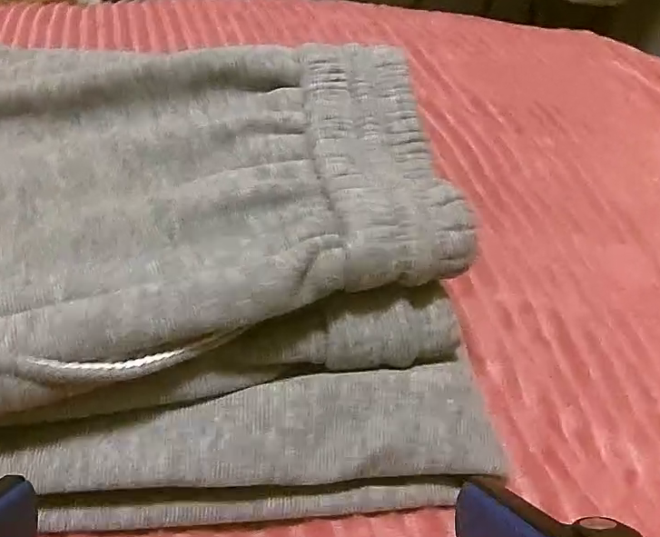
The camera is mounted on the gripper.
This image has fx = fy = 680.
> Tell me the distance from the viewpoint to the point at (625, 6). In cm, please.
approximately 149.3 cm
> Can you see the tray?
no
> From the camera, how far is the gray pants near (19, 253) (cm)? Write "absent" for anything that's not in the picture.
approximately 23.2 cm
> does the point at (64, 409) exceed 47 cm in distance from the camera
no
